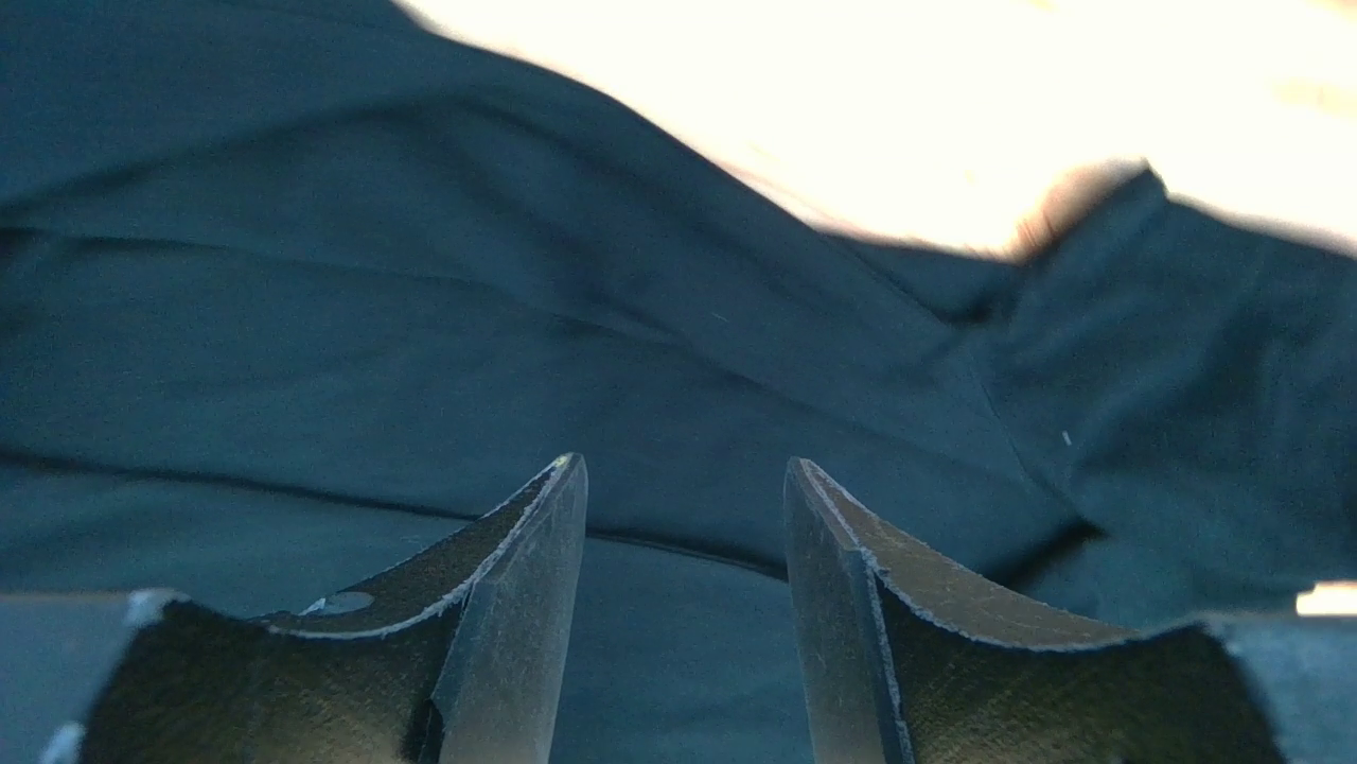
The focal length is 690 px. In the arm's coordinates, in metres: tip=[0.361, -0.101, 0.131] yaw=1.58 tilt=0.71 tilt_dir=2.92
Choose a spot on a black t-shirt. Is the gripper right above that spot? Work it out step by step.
Black t-shirt: pixel (478, 318)
Going straight down, the gripper lands at: (627, 379)
Offset right in the picture: about -0.054 m
Offset up in the picture: about 0.023 m
Picture right, in the arm's axes = (cos(yaw), sin(yaw)) = (cos(1.58), sin(1.58)) = (-0.009, 1.000)
Picture up, in the arm's axes = (-sin(yaw), cos(yaw)) = (-1.000, -0.009)
Move = offset right * picture right + offset up * picture up = -0.054 * (-0.009, 1.000) + 0.023 * (-1.000, -0.009) = (-0.023, -0.054) m
Goal = tip + move = (0.361, -0.101) + (-0.023, -0.054) = (0.338, -0.155) m
Length of the move = sqrt((-0.023)^2 + (-0.054)^2) = 0.059 m
Lined up (within 0.02 m)? 0.059 >= 0.02, so no
